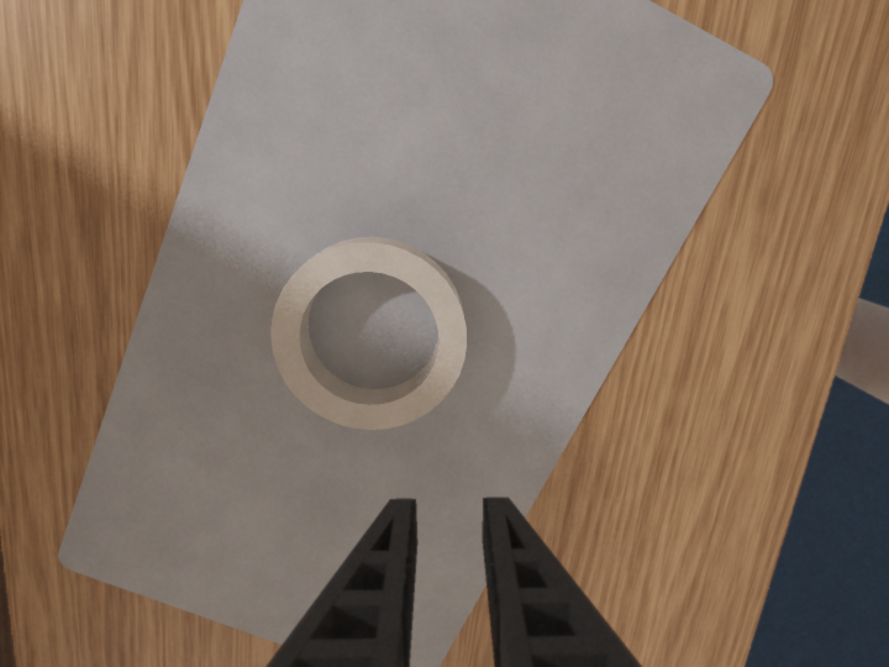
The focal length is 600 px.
> Calculate the tool-frame translation, excluding approach, that aligns the gripper with the point at (778, 213). Report lengths in millimeters.
187 right, 40 up
> how far do I still have to push forward to be even with the roll of tape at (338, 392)
Report lengths in millimeters. Number only.
203
> Tool tip moves 120mm along its heading. Still short of the point at (496, 135) afterwards?
Yes.
> How far is the point at (73, 557) from where the picture was taken in millimeters? Number only.
389
> Does the direction the gripper faces take it within 50mm of the roll of tape?
No.
> Is the point at (778, 213) still farther away than 100mm along the line the tool tip is pointing?
Yes.
> Which direction, left or right, aligns the end effector with the point at (496, 135)?
right
